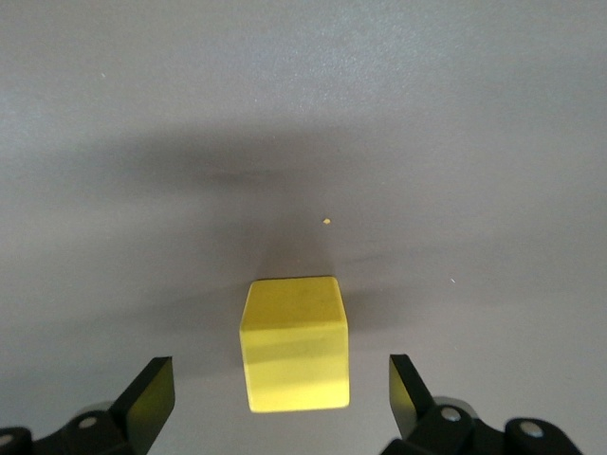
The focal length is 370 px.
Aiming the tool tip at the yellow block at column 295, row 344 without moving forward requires 0.6 centimetres to the right and 0.6 centimetres up.
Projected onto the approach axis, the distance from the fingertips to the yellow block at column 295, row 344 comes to 0.6 centimetres.
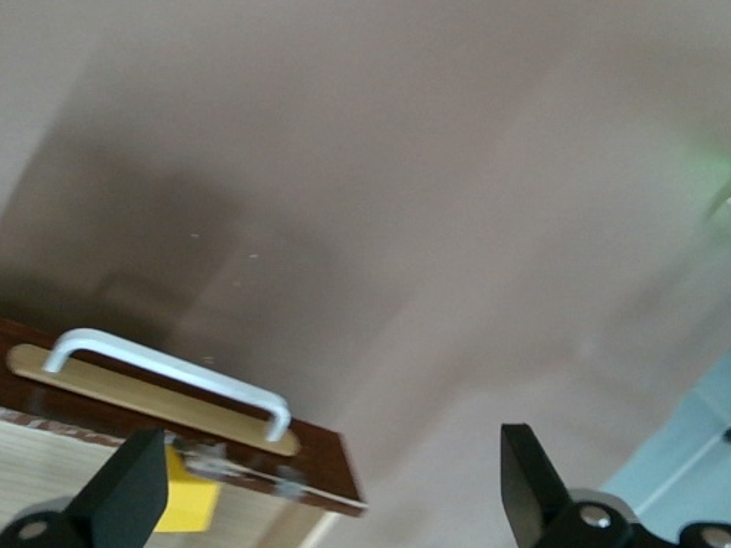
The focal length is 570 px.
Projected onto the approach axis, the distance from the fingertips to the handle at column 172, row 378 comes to 23.9 centimetres.
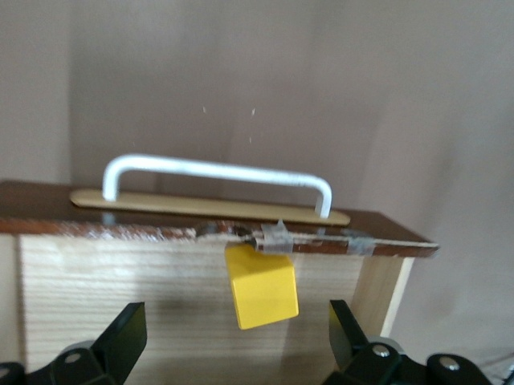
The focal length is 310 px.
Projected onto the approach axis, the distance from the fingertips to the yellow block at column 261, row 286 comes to 5.9 centimetres.
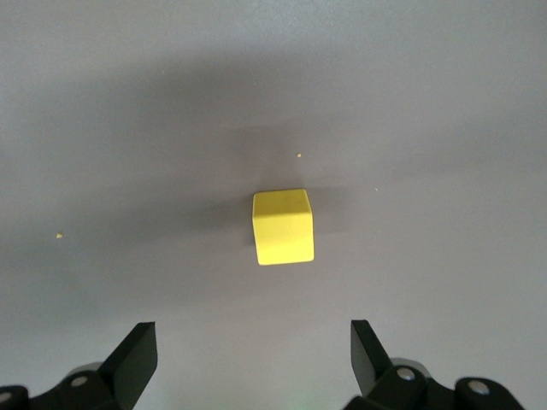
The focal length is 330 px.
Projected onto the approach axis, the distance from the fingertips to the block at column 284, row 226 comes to 11.7 centimetres.
